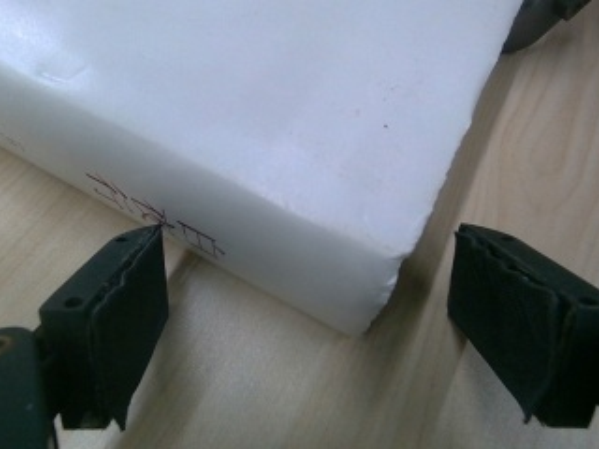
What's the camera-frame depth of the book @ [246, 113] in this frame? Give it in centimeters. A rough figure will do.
~8 centimeters
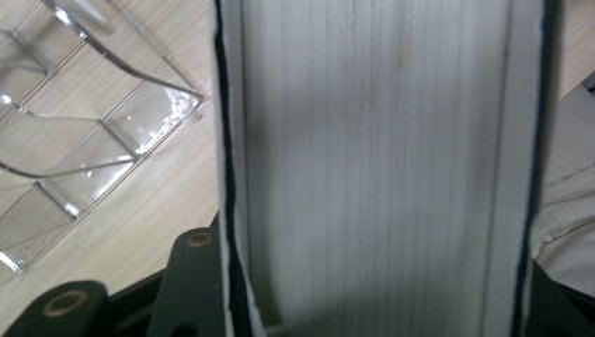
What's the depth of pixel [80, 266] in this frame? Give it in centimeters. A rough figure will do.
~28 centimeters
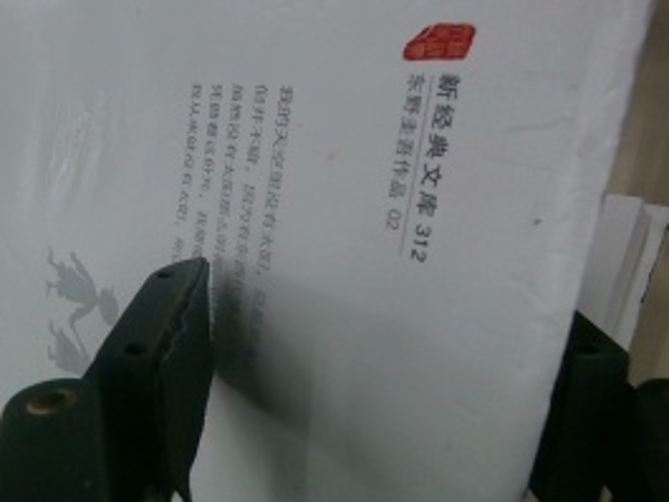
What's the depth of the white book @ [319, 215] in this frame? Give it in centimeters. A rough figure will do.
~9 centimeters
